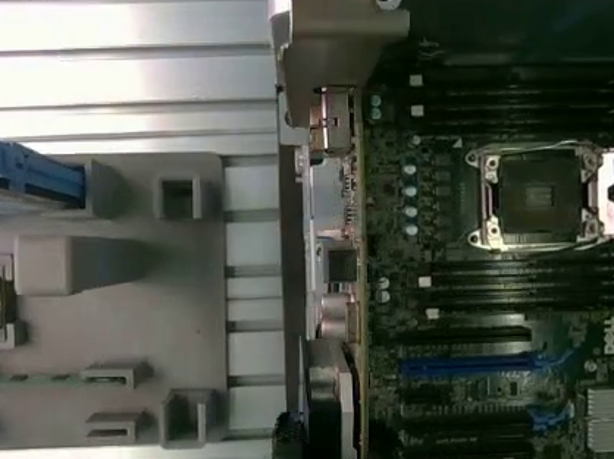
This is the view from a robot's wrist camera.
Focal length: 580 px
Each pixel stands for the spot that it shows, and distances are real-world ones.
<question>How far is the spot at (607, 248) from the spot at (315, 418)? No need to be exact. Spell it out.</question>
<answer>three hundred forty-two millimetres</answer>
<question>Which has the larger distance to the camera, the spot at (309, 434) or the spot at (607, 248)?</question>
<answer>the spot at (607, 248)</answer>
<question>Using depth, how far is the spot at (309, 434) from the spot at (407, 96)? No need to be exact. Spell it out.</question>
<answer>three hundred nine millimetres</answer>
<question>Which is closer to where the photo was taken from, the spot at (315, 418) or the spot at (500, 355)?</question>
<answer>the spot at (315, 418)</answer>
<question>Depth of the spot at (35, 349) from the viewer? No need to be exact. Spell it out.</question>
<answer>four hundred seven millimetres</answer>
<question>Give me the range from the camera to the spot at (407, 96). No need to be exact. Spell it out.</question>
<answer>four hundred one millimetres</answer>
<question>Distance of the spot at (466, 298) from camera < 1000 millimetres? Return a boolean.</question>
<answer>true</answer>
